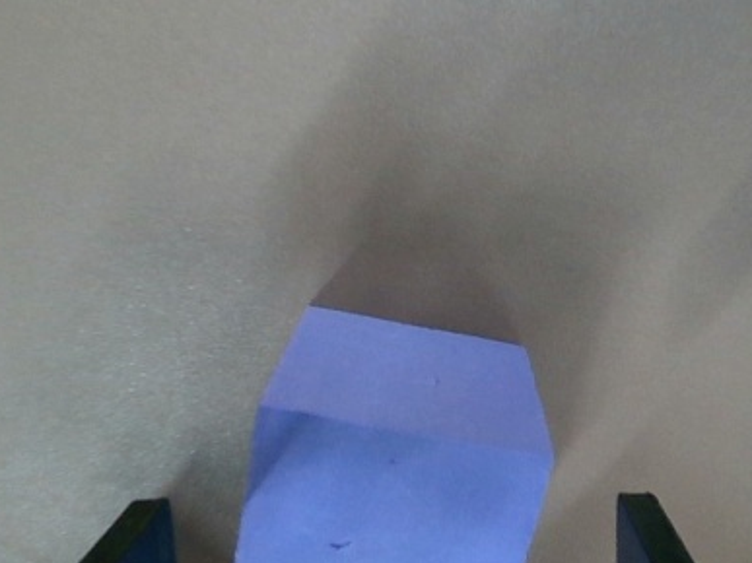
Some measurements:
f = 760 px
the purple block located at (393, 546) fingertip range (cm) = 1.1
